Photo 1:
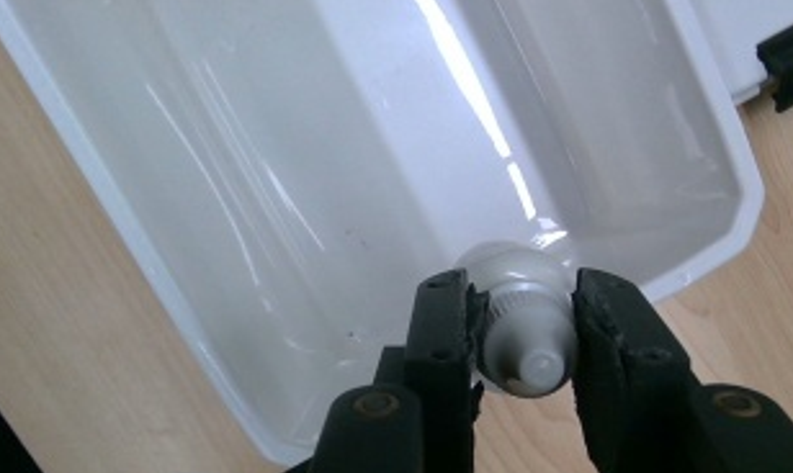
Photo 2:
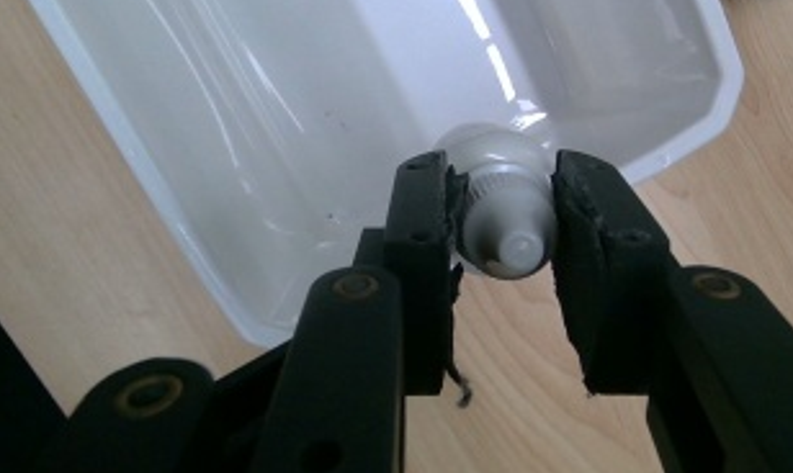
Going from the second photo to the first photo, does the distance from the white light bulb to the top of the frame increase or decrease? Increase
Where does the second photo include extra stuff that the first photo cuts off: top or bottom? Bottom
